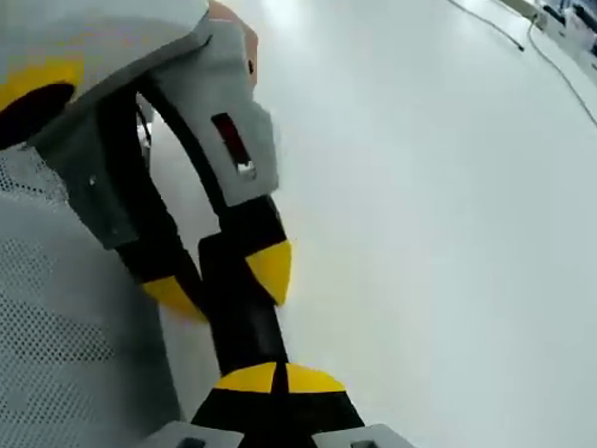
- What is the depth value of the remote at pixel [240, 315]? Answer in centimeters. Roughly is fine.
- approximately 13 cm
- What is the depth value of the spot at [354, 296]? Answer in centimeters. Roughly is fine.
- approximately 14 cm
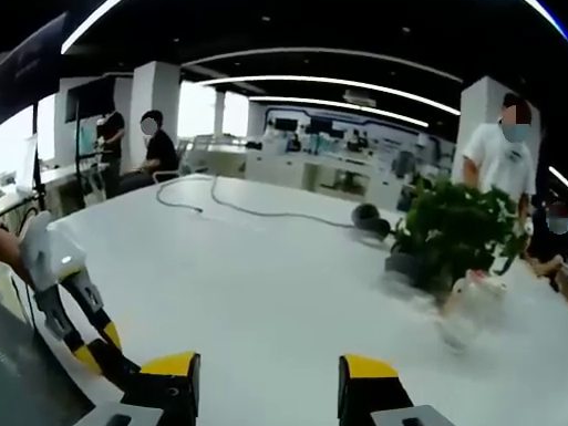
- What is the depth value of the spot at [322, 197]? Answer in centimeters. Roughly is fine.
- approximately 112 cm
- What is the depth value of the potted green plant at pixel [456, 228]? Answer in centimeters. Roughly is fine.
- approximately 41 cm
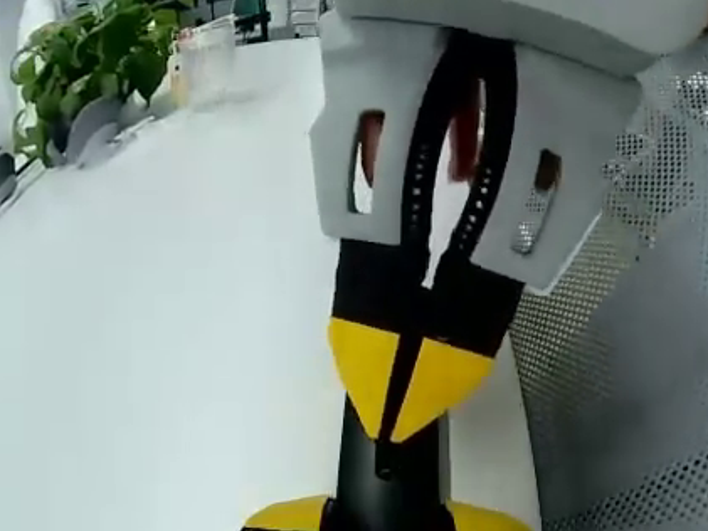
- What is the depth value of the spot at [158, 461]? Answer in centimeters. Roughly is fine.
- approximately 12 cm
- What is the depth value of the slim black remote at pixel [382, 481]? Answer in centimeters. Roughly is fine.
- approximately 11 cm
